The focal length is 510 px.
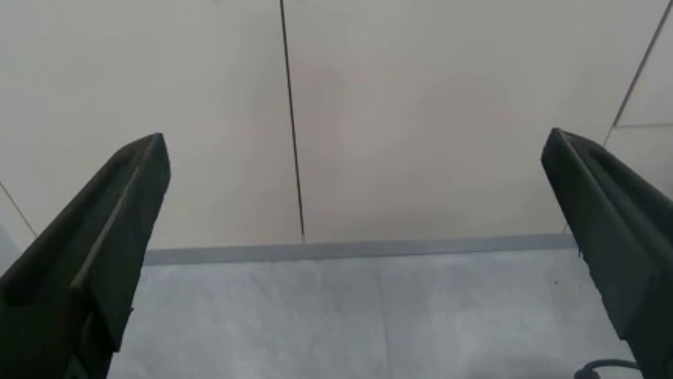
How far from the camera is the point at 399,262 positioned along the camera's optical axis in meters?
0.87

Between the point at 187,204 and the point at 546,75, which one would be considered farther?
the point at 187,204

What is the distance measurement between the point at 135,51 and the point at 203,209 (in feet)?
0.82

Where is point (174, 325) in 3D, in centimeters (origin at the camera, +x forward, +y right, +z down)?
(78.8, -25.7, 21.3)

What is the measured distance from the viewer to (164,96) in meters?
0.56

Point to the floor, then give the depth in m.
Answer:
[338, 328], 0.790 m

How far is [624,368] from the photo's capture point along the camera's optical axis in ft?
2.48

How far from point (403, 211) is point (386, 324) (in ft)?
0.63

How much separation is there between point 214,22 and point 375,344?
0.52 metres

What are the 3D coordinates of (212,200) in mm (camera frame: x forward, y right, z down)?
(682, -170, 14)

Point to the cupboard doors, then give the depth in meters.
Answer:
[447, 42], 0.536 meters

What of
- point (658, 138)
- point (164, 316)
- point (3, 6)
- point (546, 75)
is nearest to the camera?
point (3, 6)

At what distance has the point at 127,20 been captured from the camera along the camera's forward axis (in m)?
0.49

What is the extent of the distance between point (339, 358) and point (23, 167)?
0.51m

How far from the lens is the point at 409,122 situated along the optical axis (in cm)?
61.3

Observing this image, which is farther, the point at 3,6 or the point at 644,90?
the point at 644,90

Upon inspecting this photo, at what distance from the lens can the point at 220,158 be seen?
0.63 m

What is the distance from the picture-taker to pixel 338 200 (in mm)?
703

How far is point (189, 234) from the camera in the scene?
72.8 centimetres
